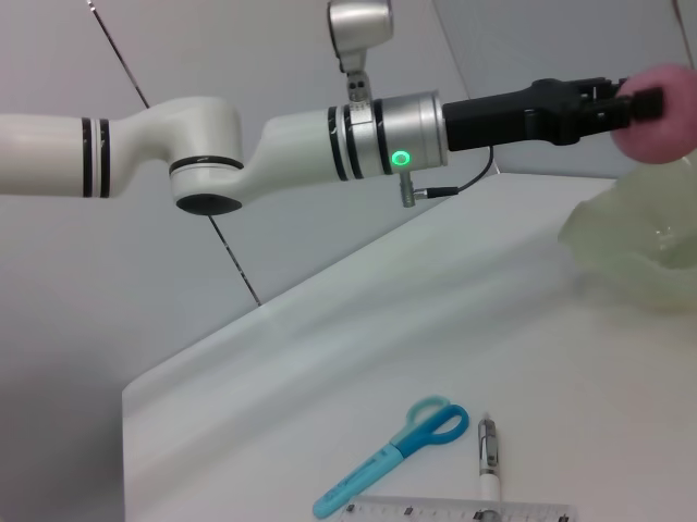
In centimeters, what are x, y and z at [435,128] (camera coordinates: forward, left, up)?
(44.6, -5.4, 9.1)

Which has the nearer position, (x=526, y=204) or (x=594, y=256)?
(x=594, y=256)

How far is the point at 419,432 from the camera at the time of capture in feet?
1.497

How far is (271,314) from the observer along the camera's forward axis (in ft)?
2.750

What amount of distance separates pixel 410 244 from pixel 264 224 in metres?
0.198

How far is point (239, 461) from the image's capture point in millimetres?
544

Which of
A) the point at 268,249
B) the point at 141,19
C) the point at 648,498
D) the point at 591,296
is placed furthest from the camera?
the point at 268,249

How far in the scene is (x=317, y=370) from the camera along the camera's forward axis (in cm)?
63.5

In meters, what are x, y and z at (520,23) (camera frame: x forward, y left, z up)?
(0.759, -0.188, 0.274)

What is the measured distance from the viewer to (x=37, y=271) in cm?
78.8

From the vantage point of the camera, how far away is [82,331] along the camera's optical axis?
816mm

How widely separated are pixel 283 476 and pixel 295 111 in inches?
20.54

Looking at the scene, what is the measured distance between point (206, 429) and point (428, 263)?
30.6 cm

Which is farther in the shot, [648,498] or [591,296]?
[591,296]

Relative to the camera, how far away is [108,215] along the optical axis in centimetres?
80.9

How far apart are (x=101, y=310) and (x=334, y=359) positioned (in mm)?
348

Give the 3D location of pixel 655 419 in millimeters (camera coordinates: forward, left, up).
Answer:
(382, -172, -90)

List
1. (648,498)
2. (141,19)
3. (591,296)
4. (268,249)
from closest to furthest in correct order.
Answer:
1. (648,498)
2. (591,296)
3. (141,19)
4. (268,249)

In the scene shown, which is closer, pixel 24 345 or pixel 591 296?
pixel 591 296

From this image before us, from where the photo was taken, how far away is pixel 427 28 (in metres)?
0.912

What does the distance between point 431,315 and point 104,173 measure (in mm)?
319

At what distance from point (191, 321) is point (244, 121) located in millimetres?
270

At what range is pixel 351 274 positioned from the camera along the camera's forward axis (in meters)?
0.845
